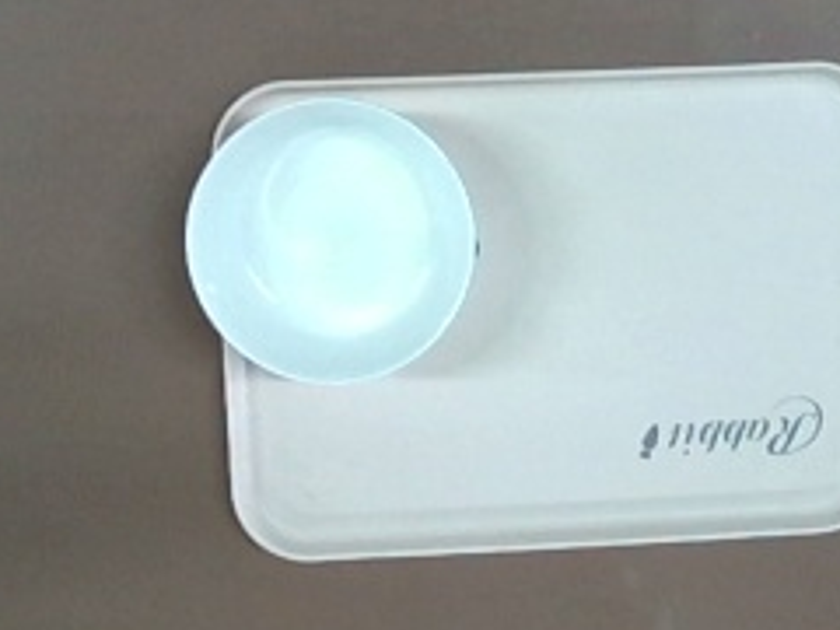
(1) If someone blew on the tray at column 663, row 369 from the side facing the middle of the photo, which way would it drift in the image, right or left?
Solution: right
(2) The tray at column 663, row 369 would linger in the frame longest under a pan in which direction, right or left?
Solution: right
